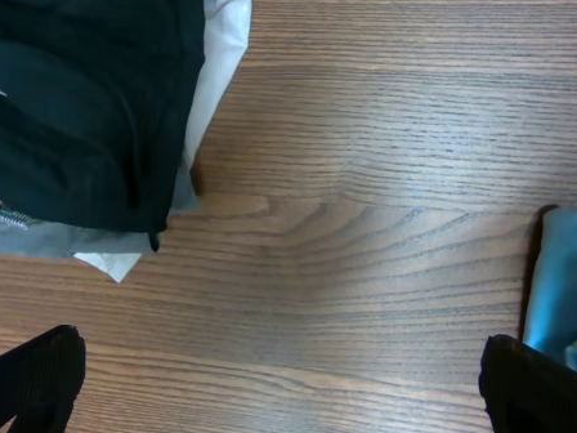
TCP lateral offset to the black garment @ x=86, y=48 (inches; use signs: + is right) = -3.5
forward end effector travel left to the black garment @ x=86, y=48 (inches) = 5.1
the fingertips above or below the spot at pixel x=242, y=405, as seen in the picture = above
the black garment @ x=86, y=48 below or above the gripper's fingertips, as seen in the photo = above
